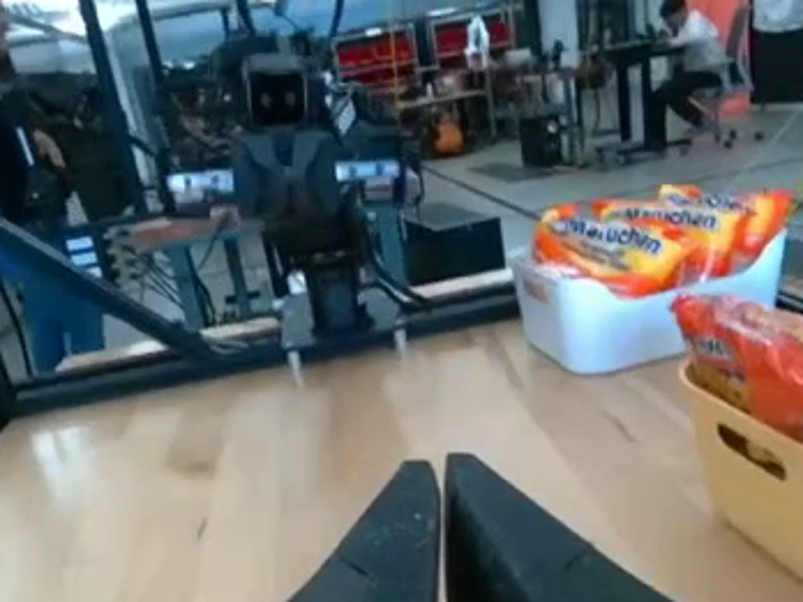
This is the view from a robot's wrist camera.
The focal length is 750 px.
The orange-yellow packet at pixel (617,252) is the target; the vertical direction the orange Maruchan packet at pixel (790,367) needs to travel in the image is up.
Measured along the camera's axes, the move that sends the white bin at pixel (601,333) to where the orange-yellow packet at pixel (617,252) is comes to 2 cm right, 6 cm up and 1 cm forward.
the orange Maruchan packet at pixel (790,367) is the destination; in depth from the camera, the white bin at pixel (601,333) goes closer
